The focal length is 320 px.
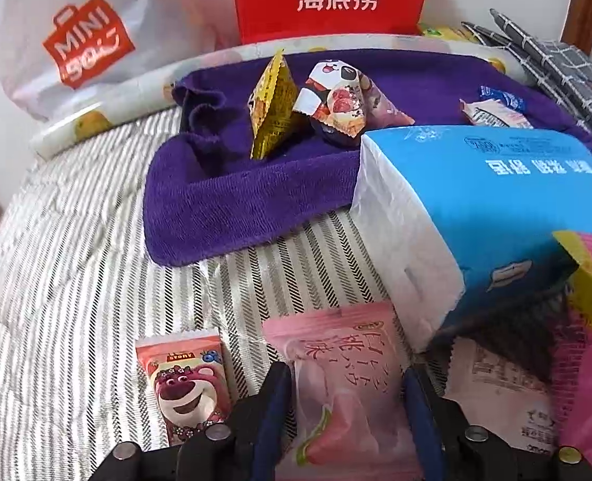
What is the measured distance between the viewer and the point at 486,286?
83mm

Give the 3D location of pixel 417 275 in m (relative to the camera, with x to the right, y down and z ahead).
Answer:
(0.043, 0.012, 0.109)

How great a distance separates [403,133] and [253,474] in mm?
132

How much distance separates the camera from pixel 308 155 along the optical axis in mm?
212

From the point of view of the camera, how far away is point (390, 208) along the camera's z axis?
12.2 centimetres

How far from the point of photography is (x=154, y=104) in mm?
292

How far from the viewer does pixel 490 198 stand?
0.319 ft

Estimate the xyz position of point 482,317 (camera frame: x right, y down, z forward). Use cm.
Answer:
(7.2, 2.8, 10.7)

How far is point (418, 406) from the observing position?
3.07 inches

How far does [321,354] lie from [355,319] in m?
0.022

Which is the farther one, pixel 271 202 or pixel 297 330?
pixel 271 202

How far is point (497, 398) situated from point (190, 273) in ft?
0.491

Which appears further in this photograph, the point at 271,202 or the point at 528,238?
the point at 271,202

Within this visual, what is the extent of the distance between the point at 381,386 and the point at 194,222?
0.110 meters

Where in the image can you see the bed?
(53,300)

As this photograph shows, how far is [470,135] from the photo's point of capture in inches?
4.88

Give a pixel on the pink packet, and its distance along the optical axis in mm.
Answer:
(341,394), 93 mm

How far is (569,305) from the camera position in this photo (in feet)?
0.263

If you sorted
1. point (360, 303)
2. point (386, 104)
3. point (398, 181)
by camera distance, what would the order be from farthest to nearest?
point (386, 104), point (360, 303), point (398, 181)
